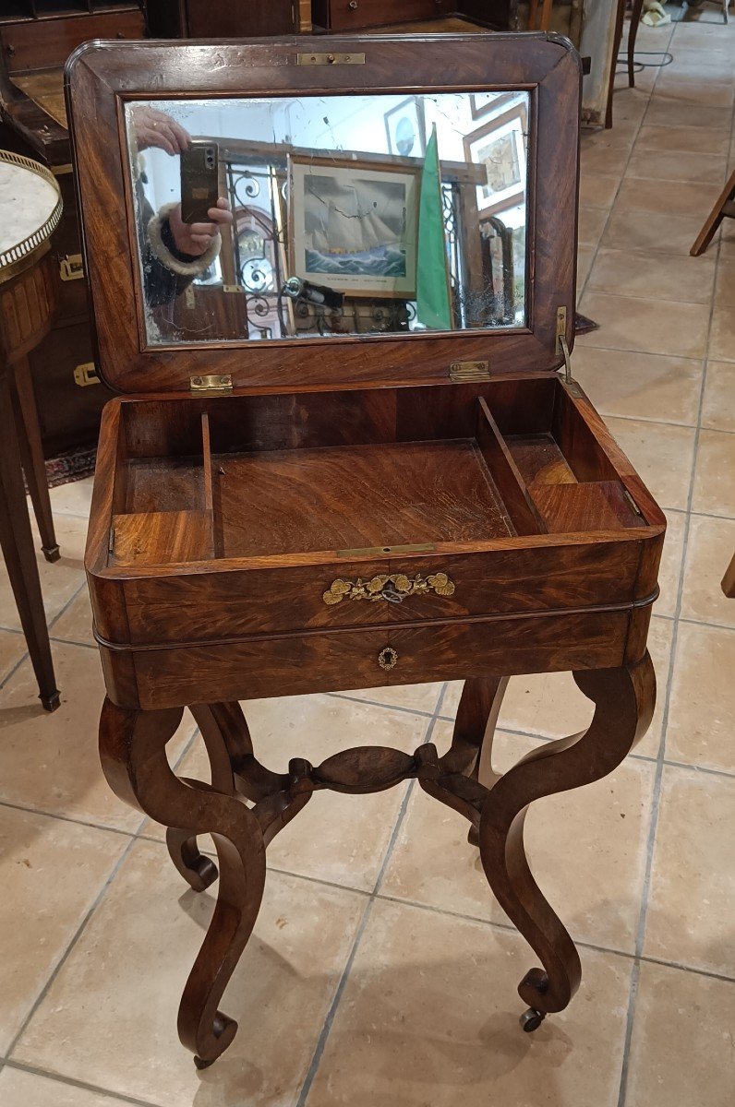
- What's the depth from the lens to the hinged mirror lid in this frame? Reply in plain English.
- The distance between the lens and the hinged mirror lid is 164 centimeters.
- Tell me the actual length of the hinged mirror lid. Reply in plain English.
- The longest side of the hinged mirror lid is approximately 50 centimeters.
